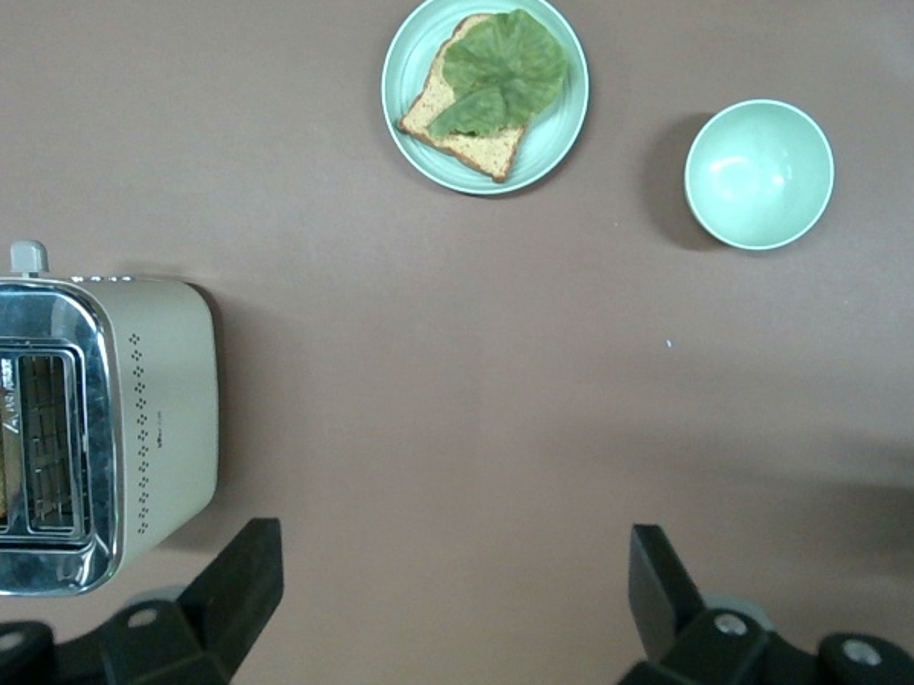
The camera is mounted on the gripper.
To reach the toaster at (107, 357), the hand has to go left.
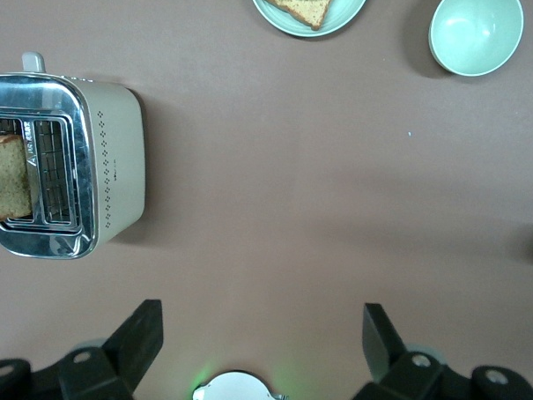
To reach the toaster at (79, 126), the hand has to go left.
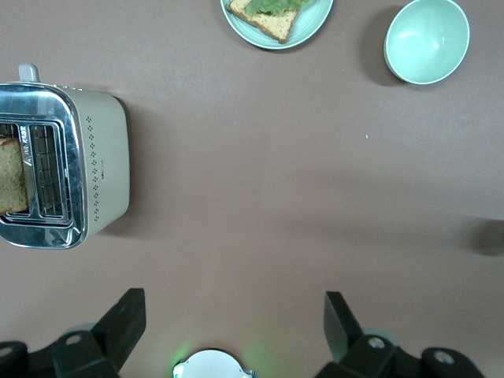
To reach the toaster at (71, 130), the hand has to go left.
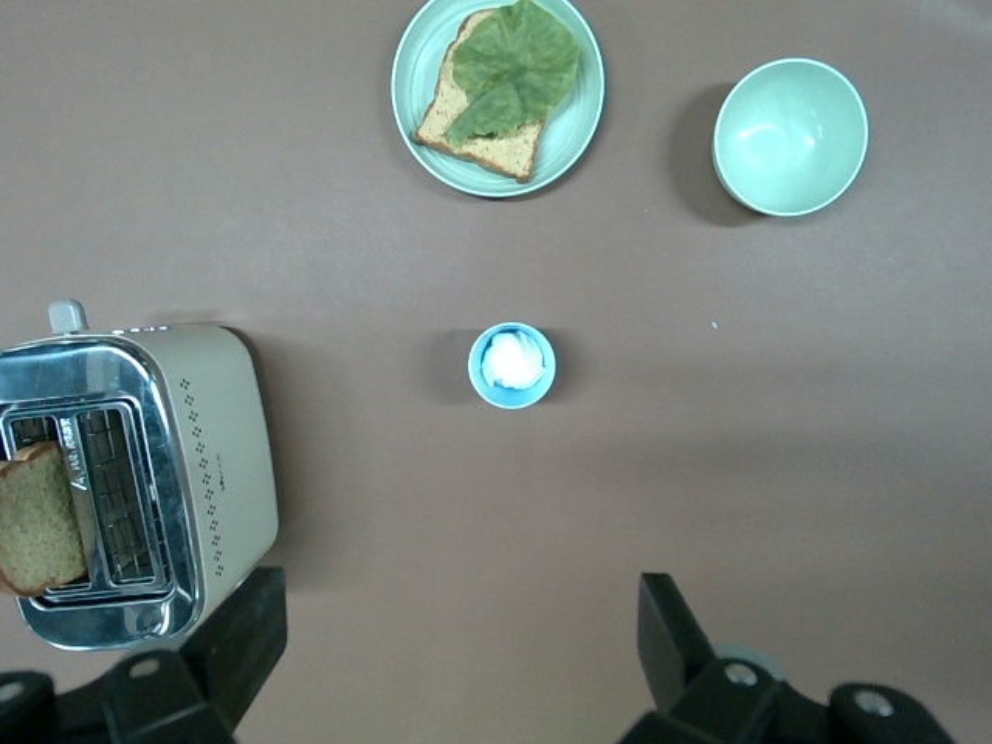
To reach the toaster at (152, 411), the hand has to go left.
